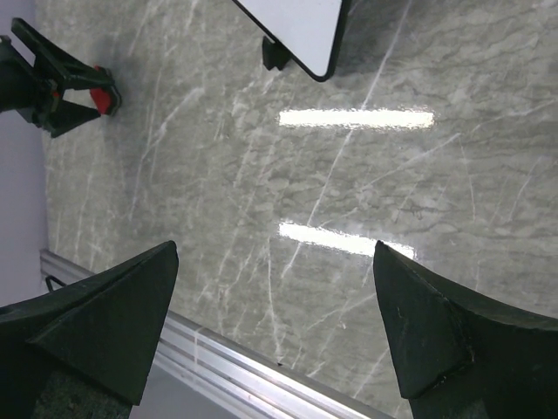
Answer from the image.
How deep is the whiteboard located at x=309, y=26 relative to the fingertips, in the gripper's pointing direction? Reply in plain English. The whiteboard located at x=309, y=26 lies ahead of the gripper tips, along the gripper axis, by 0.208 m.
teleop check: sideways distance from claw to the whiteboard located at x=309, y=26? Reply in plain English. With respect to the gripper tips, the lateral displacement of the whiteboard located at x=309, y=26 is 0.022 m to the right.
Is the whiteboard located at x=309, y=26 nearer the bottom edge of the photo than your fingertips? No.
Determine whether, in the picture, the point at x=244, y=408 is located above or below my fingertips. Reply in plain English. The point at x=244, y=408 appears below the fingertips in the picture.
